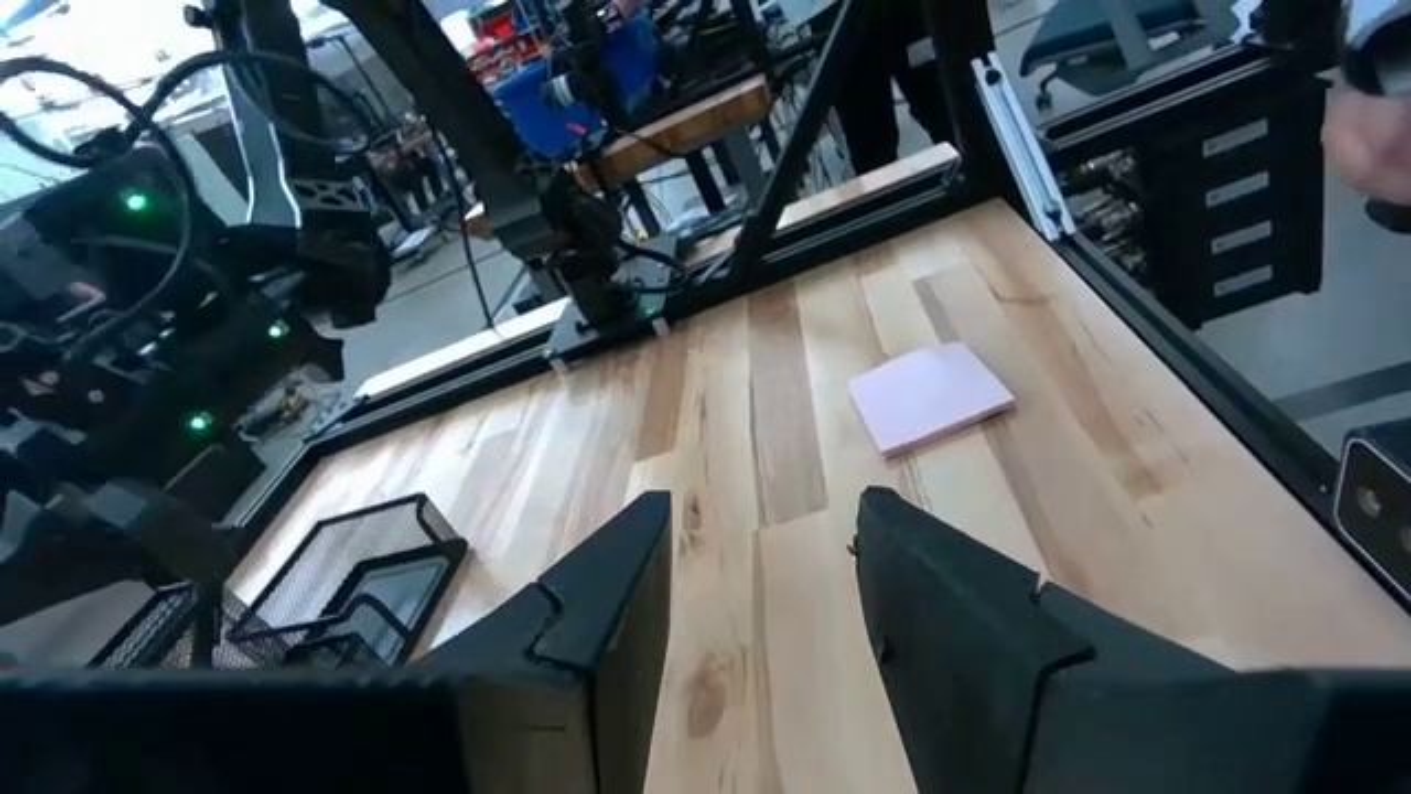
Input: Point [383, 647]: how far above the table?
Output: Its height is 1.8 centimetres.
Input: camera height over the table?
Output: The camera is at 26.4 centimetres.
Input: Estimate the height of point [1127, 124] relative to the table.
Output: It's 1.9 centimetres up.
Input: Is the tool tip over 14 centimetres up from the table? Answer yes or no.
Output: yes
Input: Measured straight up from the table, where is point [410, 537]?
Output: Its height is 2.3 centimetres.
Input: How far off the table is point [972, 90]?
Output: Its height is 9.1 centimetres.
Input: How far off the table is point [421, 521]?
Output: It's 3.9 centimetres up.
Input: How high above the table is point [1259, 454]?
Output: Its height is 0.0 centimetres.
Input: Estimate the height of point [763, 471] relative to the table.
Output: It's 0.0 centimetres up.
